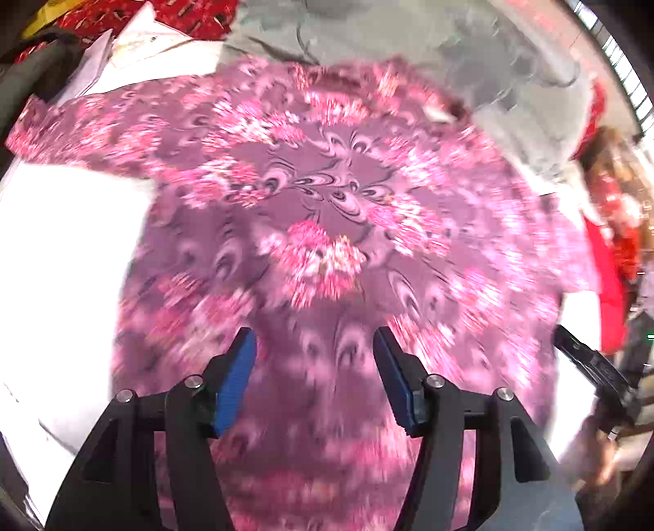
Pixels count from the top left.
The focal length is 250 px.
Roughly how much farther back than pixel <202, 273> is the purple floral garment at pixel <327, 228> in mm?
25 millimetres

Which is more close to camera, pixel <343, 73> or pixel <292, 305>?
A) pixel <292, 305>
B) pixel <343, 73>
A

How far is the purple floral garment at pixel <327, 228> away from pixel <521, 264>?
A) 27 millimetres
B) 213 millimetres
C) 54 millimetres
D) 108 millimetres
B

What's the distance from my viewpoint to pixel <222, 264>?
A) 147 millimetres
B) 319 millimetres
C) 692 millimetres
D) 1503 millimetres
A

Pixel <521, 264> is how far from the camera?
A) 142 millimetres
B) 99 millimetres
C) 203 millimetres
C

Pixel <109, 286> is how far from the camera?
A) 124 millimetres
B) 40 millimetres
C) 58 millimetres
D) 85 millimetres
A

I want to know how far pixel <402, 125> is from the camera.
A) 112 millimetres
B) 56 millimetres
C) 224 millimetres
C

